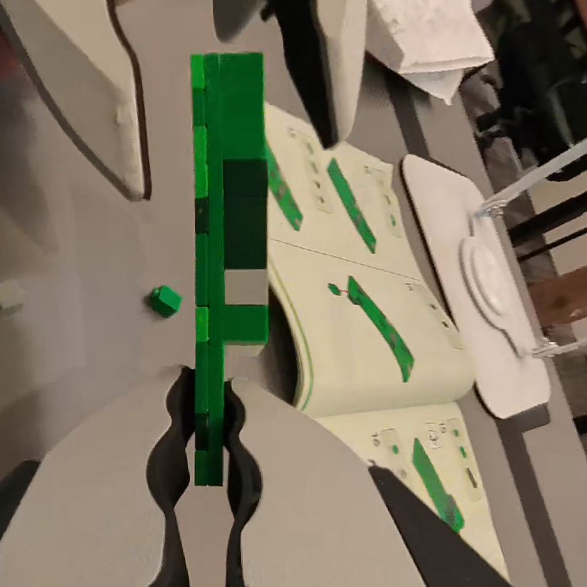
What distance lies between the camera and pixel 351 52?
0.450 ft

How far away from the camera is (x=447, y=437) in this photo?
34.4 centimetres

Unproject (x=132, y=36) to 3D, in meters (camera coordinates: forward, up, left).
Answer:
(0.275, 0.116, 0.081)

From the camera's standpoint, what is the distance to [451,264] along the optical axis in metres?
0.460

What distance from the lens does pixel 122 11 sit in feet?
0.911

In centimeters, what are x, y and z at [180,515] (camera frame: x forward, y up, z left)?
(17.3, -8.3, 4.2)

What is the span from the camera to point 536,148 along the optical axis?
96.43 inches

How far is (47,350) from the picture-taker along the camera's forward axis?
0.164m

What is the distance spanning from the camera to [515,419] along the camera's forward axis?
0.450m

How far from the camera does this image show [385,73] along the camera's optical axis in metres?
0.524

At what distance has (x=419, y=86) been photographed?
1.751ft
